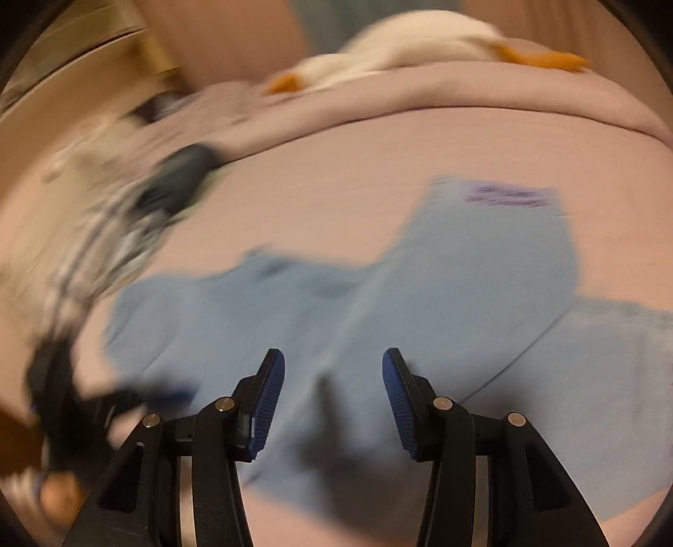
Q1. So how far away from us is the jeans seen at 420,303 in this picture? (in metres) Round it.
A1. 0.18 m

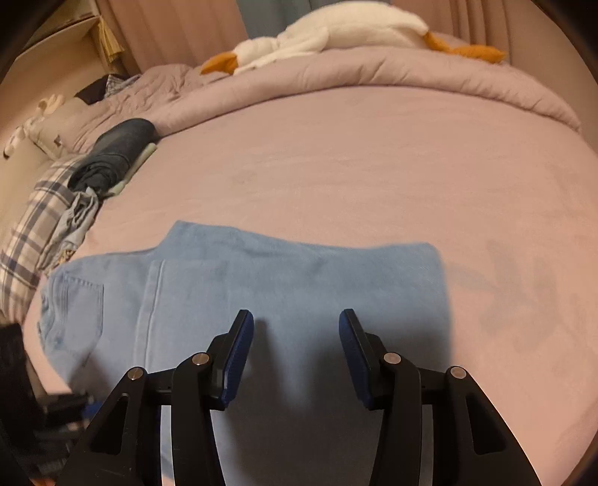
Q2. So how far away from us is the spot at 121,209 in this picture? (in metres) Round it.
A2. 0.33 m

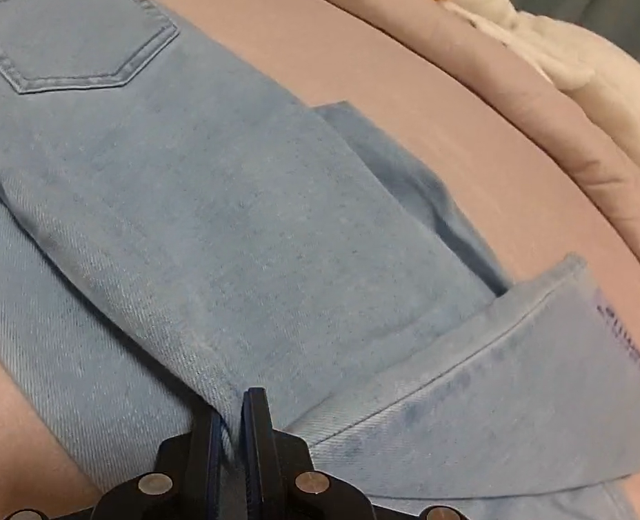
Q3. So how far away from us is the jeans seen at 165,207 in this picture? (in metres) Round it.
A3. 0.15 m

